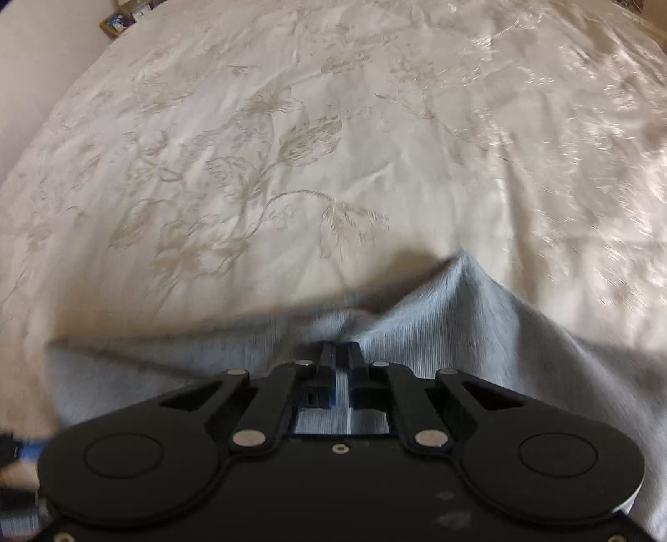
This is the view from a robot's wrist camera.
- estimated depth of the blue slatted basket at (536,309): Not in the image.
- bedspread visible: True.
